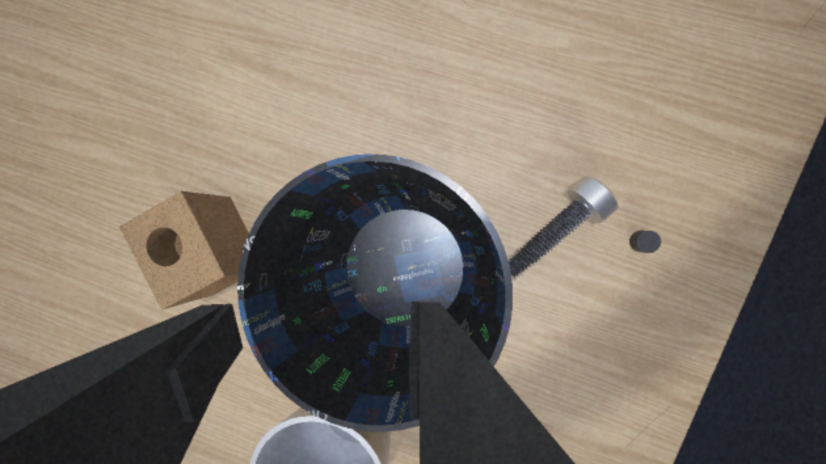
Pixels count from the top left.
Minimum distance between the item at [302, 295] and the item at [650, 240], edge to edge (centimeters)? 10.4 cm
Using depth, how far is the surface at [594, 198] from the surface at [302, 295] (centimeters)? 19.1 cm
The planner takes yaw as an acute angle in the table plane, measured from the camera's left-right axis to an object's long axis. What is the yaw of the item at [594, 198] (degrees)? 43°
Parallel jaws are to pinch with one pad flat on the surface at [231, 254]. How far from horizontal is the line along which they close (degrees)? 0°
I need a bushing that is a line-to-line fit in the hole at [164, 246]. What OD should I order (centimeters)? 2.6 cm
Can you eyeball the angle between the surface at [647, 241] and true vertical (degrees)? 89°
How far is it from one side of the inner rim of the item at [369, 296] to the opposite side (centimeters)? 12.1 cm
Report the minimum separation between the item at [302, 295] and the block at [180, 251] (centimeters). 4.8 cm
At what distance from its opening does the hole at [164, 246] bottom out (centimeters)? 2.5 cm
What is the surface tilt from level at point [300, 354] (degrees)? 88°
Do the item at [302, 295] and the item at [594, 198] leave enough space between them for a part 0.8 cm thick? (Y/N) Y
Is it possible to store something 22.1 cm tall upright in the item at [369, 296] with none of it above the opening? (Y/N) N
